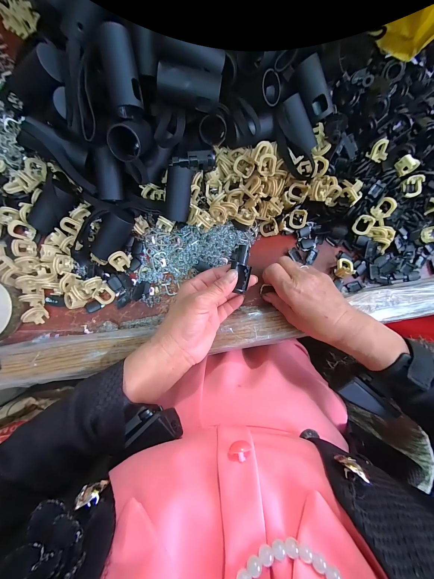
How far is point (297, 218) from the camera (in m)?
0.30
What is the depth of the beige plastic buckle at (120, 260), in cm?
29.2
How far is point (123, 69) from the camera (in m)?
0.20
